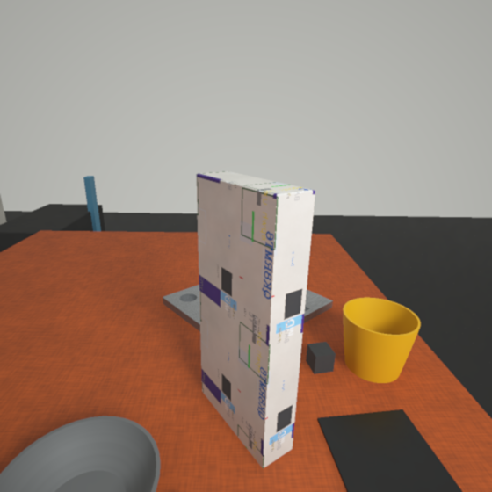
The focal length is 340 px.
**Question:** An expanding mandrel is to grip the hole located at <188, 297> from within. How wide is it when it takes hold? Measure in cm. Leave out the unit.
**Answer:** 2.8

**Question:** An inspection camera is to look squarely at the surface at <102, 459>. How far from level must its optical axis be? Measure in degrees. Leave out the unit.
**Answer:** 53

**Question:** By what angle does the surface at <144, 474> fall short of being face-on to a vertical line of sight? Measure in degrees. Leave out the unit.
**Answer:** 50

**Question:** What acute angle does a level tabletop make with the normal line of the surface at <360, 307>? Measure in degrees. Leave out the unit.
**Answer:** 7

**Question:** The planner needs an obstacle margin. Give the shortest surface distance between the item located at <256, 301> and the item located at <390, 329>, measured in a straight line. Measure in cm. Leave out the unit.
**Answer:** 12.2

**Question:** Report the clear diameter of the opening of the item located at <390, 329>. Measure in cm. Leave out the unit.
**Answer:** 8.2

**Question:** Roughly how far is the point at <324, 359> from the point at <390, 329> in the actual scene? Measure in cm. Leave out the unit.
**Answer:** 10.3

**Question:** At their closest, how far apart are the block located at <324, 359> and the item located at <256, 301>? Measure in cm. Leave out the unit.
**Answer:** 9.1

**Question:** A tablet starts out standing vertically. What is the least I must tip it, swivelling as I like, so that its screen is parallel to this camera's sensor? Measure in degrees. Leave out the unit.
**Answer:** 20

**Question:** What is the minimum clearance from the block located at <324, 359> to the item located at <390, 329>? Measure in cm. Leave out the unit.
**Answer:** 1.7

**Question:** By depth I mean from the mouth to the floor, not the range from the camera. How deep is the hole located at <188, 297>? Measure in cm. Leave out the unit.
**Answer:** 0.9

